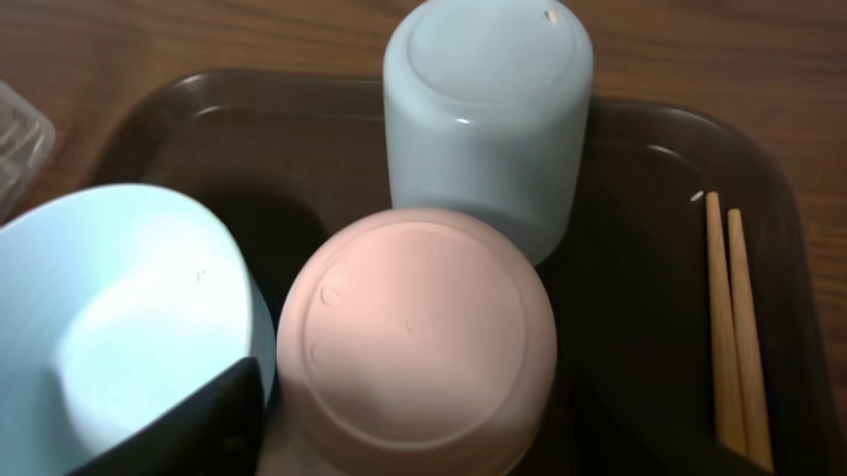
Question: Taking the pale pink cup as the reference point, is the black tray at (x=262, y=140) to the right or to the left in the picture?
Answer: left

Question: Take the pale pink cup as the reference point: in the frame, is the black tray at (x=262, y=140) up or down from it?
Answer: up

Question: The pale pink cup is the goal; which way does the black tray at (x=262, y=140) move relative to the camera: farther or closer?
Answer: closer

